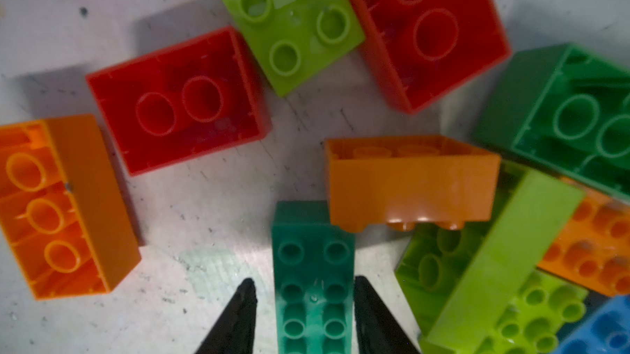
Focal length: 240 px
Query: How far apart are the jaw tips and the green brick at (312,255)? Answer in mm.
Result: 16 millimeters.
